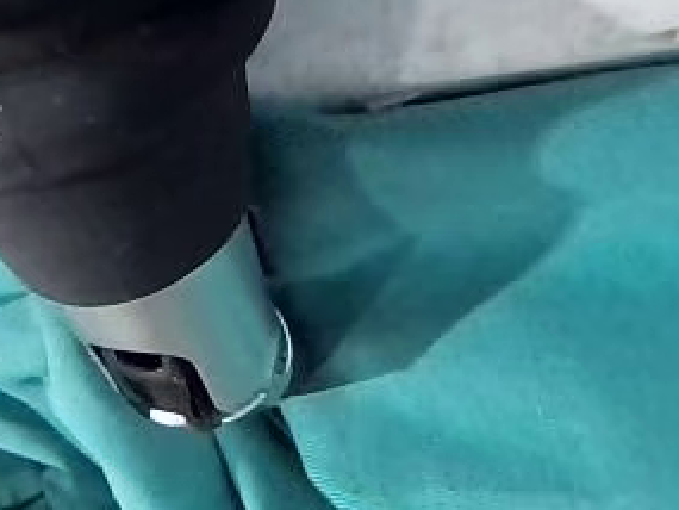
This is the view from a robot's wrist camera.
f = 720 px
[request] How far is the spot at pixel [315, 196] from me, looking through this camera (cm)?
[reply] It's 8.4 cm away.
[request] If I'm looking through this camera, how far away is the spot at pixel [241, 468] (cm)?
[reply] It's roughly 10.2 cm from the lens.
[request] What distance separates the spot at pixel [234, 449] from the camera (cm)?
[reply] Its depth is about 10.1 cm.
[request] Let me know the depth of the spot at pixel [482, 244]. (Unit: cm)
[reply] That's 8.3 cm.
